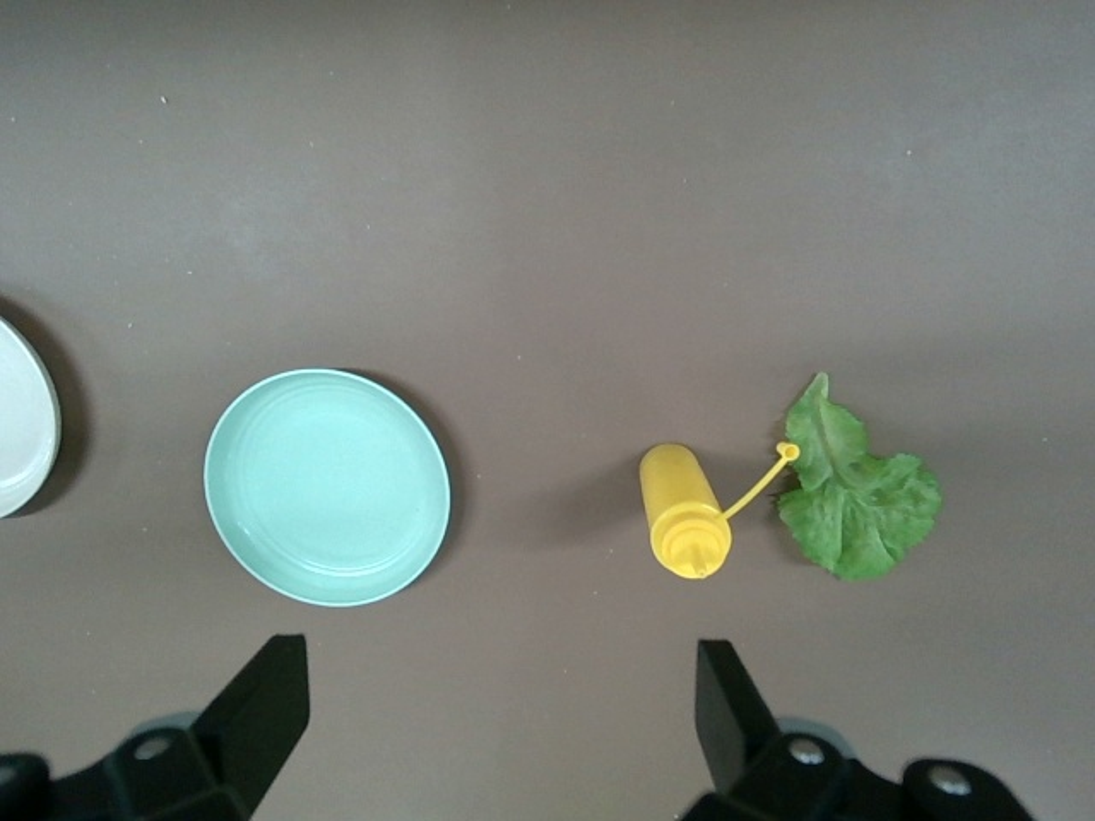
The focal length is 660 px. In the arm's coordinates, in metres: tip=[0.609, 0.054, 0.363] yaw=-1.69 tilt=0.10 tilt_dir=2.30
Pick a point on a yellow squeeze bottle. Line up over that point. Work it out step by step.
Yellow squeeze bottle: pixel (686, 517)
Where the gripper would land: (563, 401)
Error right in the picture: about 0.077 m
Error up in the picture: about -0.044 m
Picture right, in the arm's axes = (cos(yaw), sin(yaw)) = (cos(-1.69), sin(-1.69)) = (-0.119, -0.993)
Picture up, in the arm's axes = (-sin(yaw), cos(yaw)) = (0.993, -0.119)
Move = error right * picture right + error up * picture up = 0.077 * (-0.119, -0.993) + (-0.044) * (0.993, -0.119) = (-0.053, -0.071) m
Goal = tip + move = (0.609, 0.054) + (-0.053, -0.071) = (0.556, -0.017) m
Length of the move = sqrt((-0.053)^2 + (-0.071)^2) = 0.089 m
Already lined up (within 0.02 m)? 0.089 >= 0.02, so no
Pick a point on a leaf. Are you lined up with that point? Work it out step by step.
Leaf: pixel (861, 508)
Where the gripper would land: (563, 401)
Error right in the picture: about 0.233 m
Error up in the picture: about -0.085 m
Picture right, in the arm's axes = (cos(yaw), sin(yaw)) = (cos(-1.69), sin(-1.69)) = (-0.119, -0.993)
Picture up, in the arm's axes = (-sin(yaw), cos(yaw)) = (0.993, -0.119)
Move = error right * picture right + error up * picture up = 0.233 * (-0.119, -0.993) + (-0.085) * (0.993, -0.119) = (-0.112, -0.221) m
Goal = tip + move = (0.609, 0.054) + (-0.112, -0.221) = (0.497, -0.167) m
Length of the move = sqrt((-0.112)^2 + (-0.221)^2) = 0.248 m
Lined up (within 0.02 m)? 0.248 >= 0.02, so no
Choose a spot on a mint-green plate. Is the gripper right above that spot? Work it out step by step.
Mint-green plate: pixel (325, 471)
Where the gripper would land: (563, 401)
Error right in the picture: about -0.194 m
Error up in the picture: about -0.056 m
Picture right, in the arm's axes = (cos(yaw), sin(yaw)) = (cos(-1.69), sin(-1.69)) = (-0.119, -0.993)
Picture up, in the arm's axes = (-sin(yaw), cos(yaw)) = (0.993, -0.119)
Move = error right * picture right + error up * picture up = -0.194 * (-0.119, -0.993) + (-0.056) * (0.993, -0.119) = (-0.033, 0.199) m
Goal = tip + move = (0.609, 0.054) + (-0.033, 0.199) = (0.576, 0.253) m
Length of the move = sqrt((-0.033)^2 + 0.199^2) = 0.202 m
Lined up (within 0.02 m)? 0.202 >= 0.02, so no
